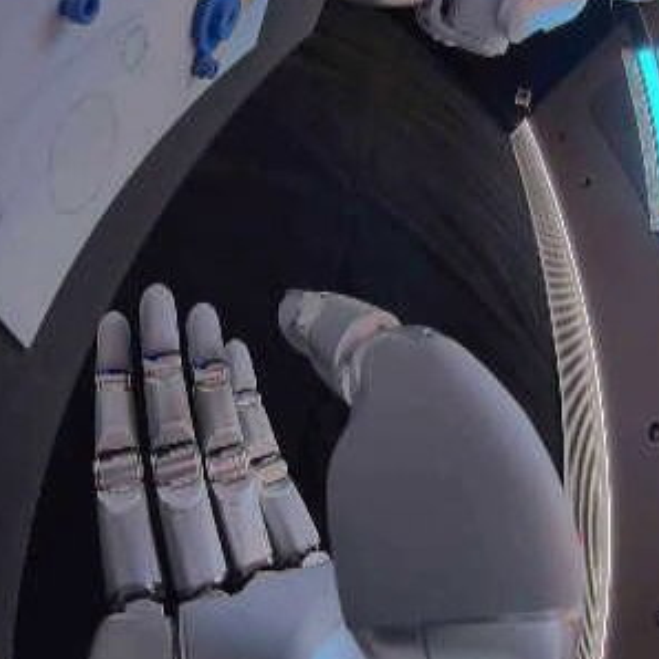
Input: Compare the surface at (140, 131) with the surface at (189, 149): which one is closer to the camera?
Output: The surface at (140, 131).
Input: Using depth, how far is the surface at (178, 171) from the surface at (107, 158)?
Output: 173 mm.
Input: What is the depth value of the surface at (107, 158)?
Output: 173 mm.
